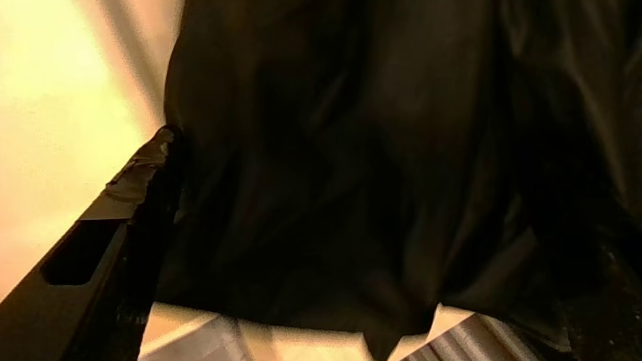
Ranking the spot at (123,40) and the spot at (478,358) by depth, the farther comes out as the spot at (478,358).
The camera sees the spot at (126,142) at a depth of 0.299 m.
The distance between the lens and the spot at (83,55) is 0.254 m.
